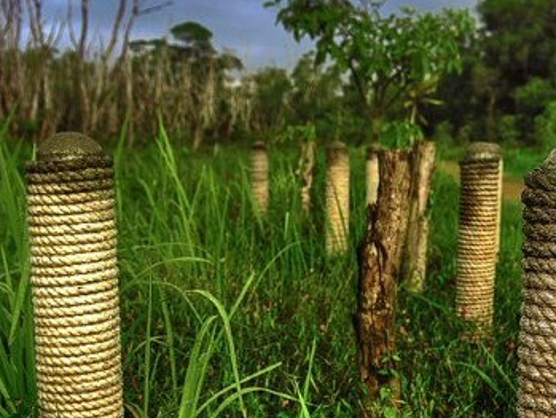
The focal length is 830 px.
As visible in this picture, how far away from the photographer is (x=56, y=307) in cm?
148

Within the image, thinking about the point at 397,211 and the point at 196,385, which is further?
the point at 397,211

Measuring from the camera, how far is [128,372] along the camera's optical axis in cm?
222

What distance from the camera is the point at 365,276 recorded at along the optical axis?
2.16 meters

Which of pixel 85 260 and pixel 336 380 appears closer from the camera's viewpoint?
pixel 85 260

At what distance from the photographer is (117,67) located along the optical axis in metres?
10.3

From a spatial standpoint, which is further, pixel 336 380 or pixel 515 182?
pixel 515 182

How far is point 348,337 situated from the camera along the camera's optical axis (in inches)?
103

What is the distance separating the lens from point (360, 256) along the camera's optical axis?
2184mm

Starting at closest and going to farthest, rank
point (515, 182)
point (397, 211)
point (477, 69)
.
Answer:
1. point (397, 211)
2. point (515, 182)
3. point (477, 69)

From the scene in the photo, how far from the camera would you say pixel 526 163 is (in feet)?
41.9

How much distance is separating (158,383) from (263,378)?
0.30m

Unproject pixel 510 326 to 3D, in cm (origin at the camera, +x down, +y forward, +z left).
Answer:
(40, 277, -80)

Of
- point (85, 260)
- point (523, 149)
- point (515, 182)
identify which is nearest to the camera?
point (85, 260)

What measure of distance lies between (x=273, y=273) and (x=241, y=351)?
0.66m

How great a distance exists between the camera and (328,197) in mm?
3940

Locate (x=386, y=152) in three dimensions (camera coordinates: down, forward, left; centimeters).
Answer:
(-17, 242, -32)

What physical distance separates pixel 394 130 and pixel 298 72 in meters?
8.93

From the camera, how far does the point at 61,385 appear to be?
1514 mm

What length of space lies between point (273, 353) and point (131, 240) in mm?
889

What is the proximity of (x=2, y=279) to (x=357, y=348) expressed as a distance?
102cm

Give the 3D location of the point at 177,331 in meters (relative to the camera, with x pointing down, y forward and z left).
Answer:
(0.37, 2.54, 0.30)

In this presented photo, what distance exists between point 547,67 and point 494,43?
1854 millimetres
